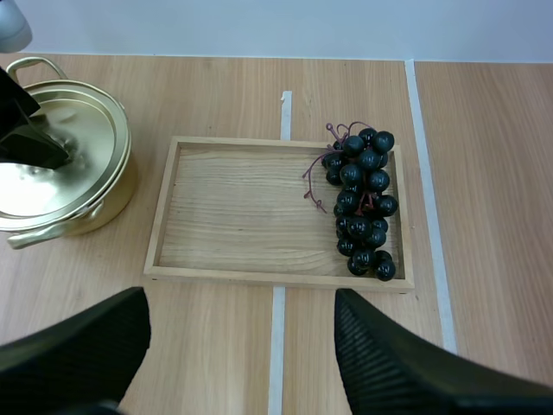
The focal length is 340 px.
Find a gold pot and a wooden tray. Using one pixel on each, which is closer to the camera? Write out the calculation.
Gold pot: at (67, 201), depth ≈ 30.3 cm
Wooden tray: at (235, 220), depth ≈ 36.1 cm
Comparison: 30.3 < 36.1
Answer: gold pot
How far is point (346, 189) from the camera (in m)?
0.323
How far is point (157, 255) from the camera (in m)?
0.339
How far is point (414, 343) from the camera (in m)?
0.074
